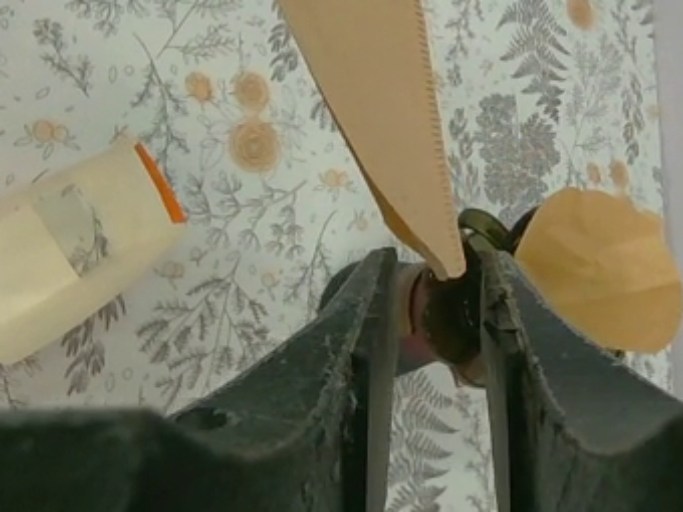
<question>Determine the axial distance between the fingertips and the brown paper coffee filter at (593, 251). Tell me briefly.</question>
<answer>0.173 meters.</answer>
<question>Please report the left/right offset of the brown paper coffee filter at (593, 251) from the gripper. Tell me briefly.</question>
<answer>For the brown paper coffee filter at (593, 251): 0.088 meters to the right.</answer>
